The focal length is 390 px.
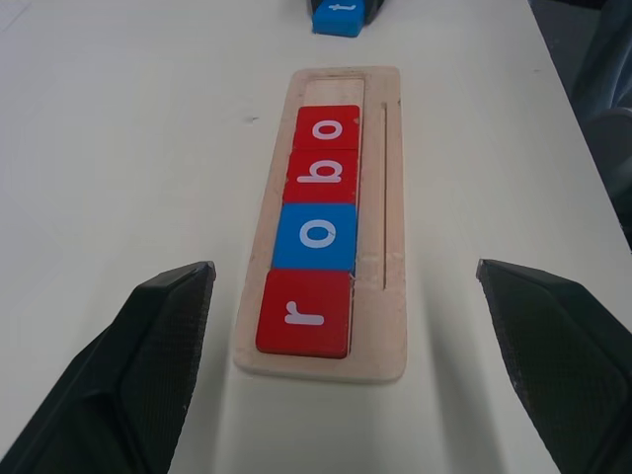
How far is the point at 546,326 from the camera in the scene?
0.07 metres

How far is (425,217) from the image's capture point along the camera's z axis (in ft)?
0.54

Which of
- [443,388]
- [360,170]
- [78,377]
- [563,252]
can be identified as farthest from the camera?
[360,170]

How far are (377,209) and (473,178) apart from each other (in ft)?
0.16

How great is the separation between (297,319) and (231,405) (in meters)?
0.04

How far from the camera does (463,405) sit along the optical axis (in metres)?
0.12

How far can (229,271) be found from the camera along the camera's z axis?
161 mm

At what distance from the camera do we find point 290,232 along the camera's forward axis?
0.16m

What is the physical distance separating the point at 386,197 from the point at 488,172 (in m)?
0.05

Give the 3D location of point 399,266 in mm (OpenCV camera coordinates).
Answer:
(31, 10, 147)

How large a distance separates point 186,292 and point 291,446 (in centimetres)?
6.8

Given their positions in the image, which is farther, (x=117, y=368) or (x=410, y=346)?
(x=410, y=346)

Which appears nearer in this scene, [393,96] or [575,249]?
[575,249]

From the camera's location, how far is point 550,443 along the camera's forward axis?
74mm

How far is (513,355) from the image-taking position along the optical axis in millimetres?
87

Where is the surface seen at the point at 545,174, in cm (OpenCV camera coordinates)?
(10.2, -2.9, 17.2)

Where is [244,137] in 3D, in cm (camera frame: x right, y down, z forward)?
(-3.8, -5.3, 20.6)

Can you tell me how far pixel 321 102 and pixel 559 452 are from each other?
18.5 centimetres

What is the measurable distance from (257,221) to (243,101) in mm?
88

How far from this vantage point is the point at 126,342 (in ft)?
0.21

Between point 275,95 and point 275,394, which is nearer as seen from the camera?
point 275,394

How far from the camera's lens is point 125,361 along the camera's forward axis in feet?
0.20

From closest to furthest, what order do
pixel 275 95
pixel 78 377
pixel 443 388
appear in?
pixel 78 377 → pixel 443 388 → pixel 275 95
